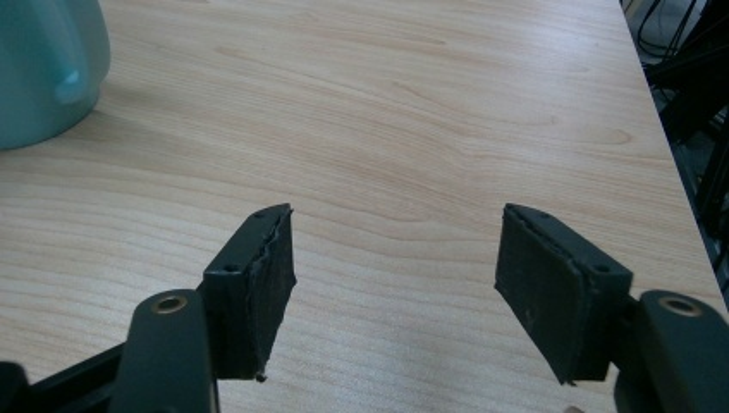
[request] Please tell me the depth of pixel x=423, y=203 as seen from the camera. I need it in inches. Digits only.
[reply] 6.9
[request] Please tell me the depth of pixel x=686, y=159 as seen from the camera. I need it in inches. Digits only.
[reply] 45.2
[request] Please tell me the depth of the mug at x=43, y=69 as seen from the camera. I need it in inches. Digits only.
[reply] 6.3
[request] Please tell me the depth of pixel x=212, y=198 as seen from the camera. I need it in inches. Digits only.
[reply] 6.7
